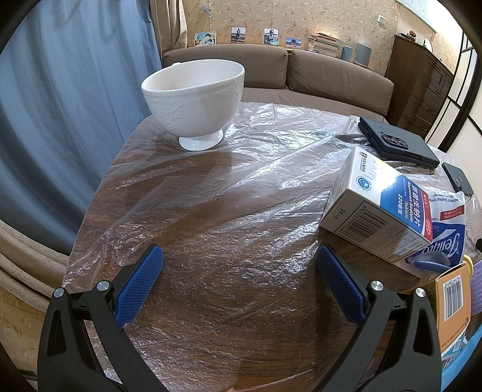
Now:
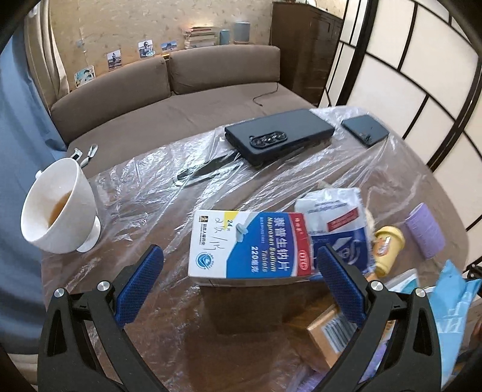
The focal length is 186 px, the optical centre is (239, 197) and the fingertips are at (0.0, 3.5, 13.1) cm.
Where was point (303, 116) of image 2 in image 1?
[419, 141]
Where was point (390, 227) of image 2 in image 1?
[467, 255]
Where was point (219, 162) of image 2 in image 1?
[353, 139]
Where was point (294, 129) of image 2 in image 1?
[413, 146]
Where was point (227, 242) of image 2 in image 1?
[381, 180]
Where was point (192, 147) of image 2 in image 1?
[330, 118]
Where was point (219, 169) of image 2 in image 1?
[353, 144]
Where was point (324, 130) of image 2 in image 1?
[433, 159]
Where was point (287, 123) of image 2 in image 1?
[408, 139]
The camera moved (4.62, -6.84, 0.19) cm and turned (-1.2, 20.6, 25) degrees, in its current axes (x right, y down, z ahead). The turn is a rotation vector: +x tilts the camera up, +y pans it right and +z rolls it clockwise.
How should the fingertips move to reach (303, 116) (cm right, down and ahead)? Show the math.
Match in image 1: (419, 141)
Lens distortion: too large to triangulate
Depth: about 25.5 cm
Right of the camera: about 9.9 cm
Down from the camera: about -12.4 cm
From the fingertips = (right, down, depth) - fingertips = (9.9, -12.4, 25.5) - (0.0, 3.5, 13.1) = (9.9, -15.9, 12.4) cm
Would closing now pinch that exact spot? no
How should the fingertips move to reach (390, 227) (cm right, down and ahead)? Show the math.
Match in image 1: (467, 255)
Lens distortion: too large to triangulate
Depth: about 13.6 cm
Right of the camera: about 14.9 cm
Down from the camera: about 3.0 cm
From the fingertips = (right, down, depth) - fingertips = (14.9, 3.0, 13.6) - (0.0, 3.5, 13.1) = (14.9, -0.5, 0.5) cm
Would closing now pinch that exact spot? no
